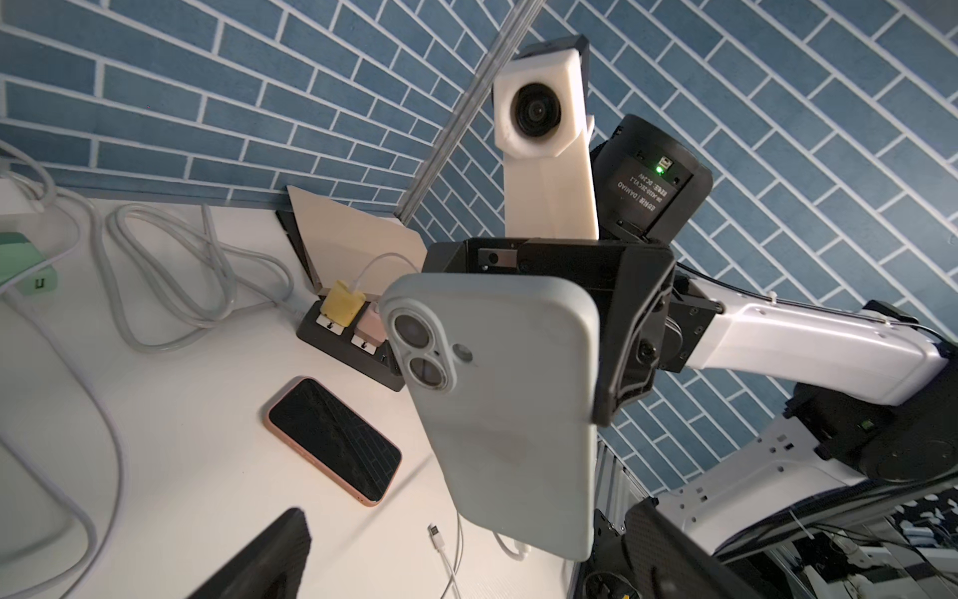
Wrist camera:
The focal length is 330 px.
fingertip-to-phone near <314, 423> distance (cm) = 32.2
